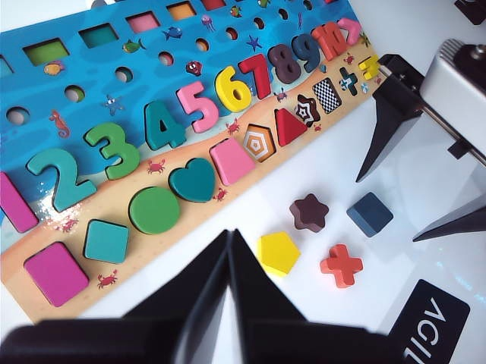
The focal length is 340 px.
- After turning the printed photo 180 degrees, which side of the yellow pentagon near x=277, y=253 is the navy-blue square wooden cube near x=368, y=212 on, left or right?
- Left
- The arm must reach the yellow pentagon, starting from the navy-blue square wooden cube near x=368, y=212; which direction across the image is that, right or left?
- Left
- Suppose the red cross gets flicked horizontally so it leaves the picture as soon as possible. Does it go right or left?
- Right
